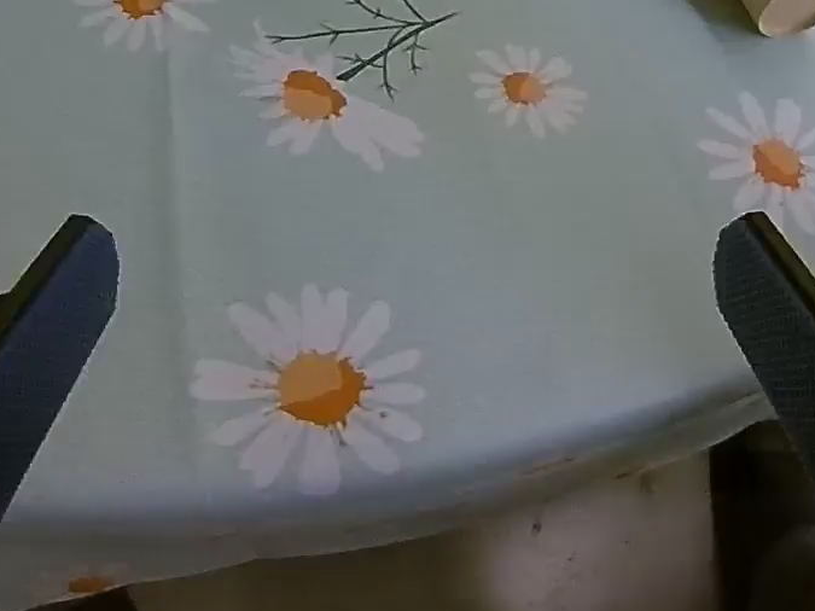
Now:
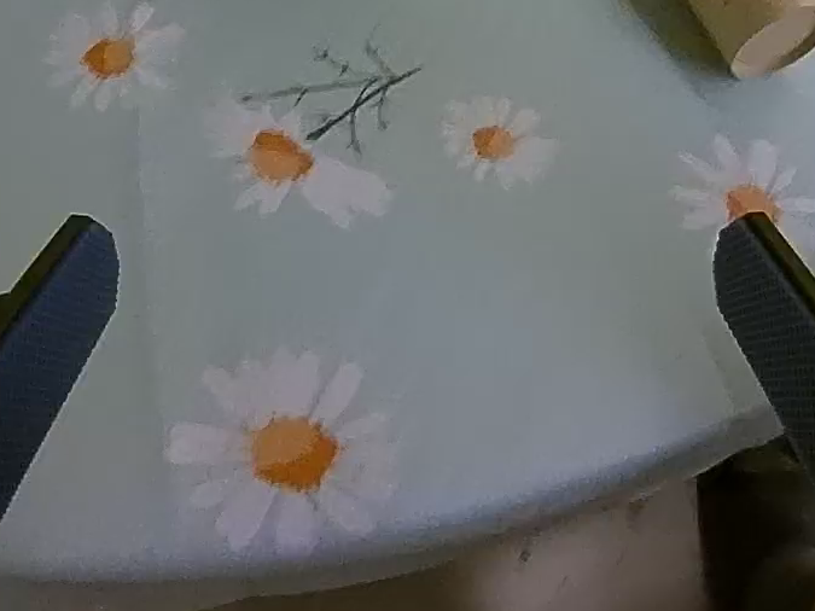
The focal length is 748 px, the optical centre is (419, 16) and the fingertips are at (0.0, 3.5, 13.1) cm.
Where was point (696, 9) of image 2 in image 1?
out of view
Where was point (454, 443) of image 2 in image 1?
[486, 380]
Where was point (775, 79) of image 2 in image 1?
[801, 38]
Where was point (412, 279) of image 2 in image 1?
[443, 219]
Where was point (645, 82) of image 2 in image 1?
[673, 37]
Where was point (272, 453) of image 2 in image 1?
[298, 389]
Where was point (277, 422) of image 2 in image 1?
[304, 358]
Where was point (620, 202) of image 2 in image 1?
[649, 151]
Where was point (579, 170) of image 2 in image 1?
[607, 121]
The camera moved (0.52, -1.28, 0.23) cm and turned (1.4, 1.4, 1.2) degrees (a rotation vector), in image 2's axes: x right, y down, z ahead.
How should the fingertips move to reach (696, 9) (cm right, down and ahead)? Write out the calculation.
In image 1: out of view, so can't triangulate
Estimated depth ≈ 30.5 cm
Right of the camera ≈ 11.8 cm
Down from the camera ≈ -0.3 cm
From the fingertips = (right, down, depth) - fingertips = (11.8, -0.3, 30.5) - (0.0, 3.5, 13.1) = (11.8, -3.8, 17.4) cm
Between the fingers? no
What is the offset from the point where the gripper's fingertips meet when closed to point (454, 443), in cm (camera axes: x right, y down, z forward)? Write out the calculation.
In image 1: (486, 380)
Lens distortion: too large to triangulate
Estimated depth ≈ 18.0 cm
Right of the camera ≈ 1.0 cm
Down from the camera ≈ 11.7 cm
From the fingertips = (right, down, depth) - fingertips = (1.0, 11.7, 18.0) - (0.0, 3.5, 13.1) = (1.0, 8.2, 4.9) cm
Between the fingers? no
